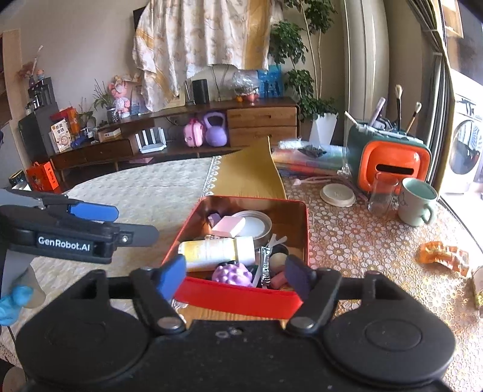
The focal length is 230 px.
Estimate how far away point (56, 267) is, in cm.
34.8
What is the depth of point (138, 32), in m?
1.287
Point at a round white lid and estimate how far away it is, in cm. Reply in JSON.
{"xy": [337, 194], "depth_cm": 46.7}
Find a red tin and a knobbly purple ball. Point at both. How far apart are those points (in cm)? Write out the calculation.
Red tin: at (241, 298), depth ≈ 24.5 cm
Knobbly purple ball: at (232, 274), depth ≈ 26.4 cm
Difference in the image plane ≈ 2.6 cm
Depth difference = 26.4 − 24.5 = 1.9 cm
Straight-line distance = √(difference in the image plane² + depth difference²) = √(2.6² + 1.9²) = 3.2 cm
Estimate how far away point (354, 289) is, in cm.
7.7
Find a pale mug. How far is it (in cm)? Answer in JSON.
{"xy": [417, 200], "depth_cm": 32.3}
